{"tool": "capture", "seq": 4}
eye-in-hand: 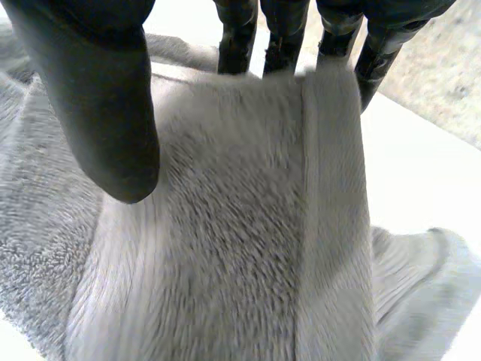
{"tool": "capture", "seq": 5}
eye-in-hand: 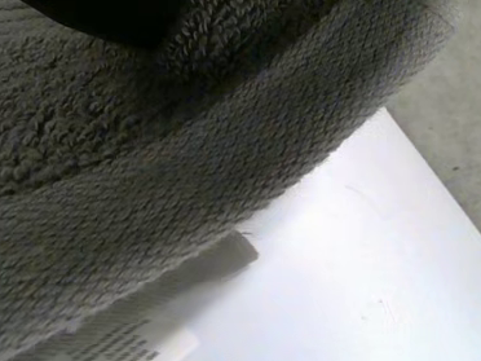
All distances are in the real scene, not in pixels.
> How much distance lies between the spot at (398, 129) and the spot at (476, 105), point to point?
Going straight from the spot at (398, 129) to the spot at (476, 105) covers 0.073 m.
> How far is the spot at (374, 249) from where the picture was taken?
In this image, the depth of the spot at (374, 249) is roughly 0.336 m.
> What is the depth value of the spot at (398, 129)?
The spot at (398, 129) sits 0.505 m from the camera.
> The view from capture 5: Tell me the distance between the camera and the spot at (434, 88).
The distance between the camera and the spot at (434, 88) comes out to 0.495 m.
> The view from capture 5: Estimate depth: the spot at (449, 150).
By my estimate, the spot at (449, 150) is 0.502 m from the camera.
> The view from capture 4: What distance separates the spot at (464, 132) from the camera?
The image puts the spot at (464, 132) at a depth of 0.558 m.
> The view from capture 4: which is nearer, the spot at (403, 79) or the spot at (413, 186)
Looking at the spot at (403, 79) and the spot at (413, 186), what sits nearer the lens is the spot at (413, 186).
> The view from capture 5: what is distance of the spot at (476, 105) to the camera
In camera coordinates, the spot at (476, 105) has a depth of 0.480 m.
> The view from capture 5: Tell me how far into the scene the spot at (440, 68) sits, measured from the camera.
The distance between the camera and the spot at (440, 68) comes out to 0.488 m.
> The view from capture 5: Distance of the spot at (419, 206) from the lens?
The spot at (419, 206) sits 0.433 m from the camera.
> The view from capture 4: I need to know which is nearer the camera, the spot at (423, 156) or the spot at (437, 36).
Measured from the camera, the closer of the spot at (423, 156) and the spot at (437, 36) is the spot at (423, 156).
